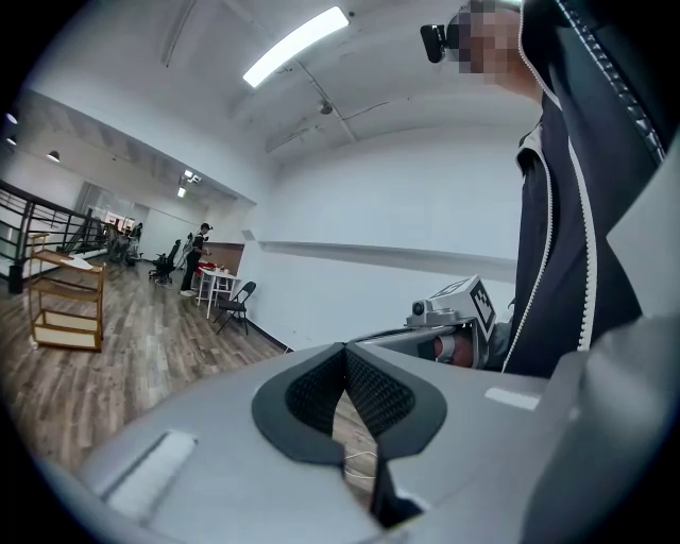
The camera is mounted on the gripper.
Prompt: What depth does the camera see the spot at pixel (266,269) at?
1) 5.19 m 2) 2.49 m 3) 1.20 m 4) 0.58 m
Response: 2) 2.49 m

Prompt: What is the direct line distance between the spot at pixel (305,208) and the spot at pixel (266,269)?
1) 0.53 m 2) 1.76 m 3) 1.18 m 4) 0.79 m
Response: 3) 1.18 m

Prompt: How far into the scene is the spot at pixel (214,288), counting from the camera?
1) 1.36 m 2) 2.21 m
Response: 2) 2.21 m

Prompt: Tell me the distance from the camera to the spot at pixel (366,119).
1) 2.66 m 2) 1.61 m 3) 0.97 m
Response: 2) 1.61 m

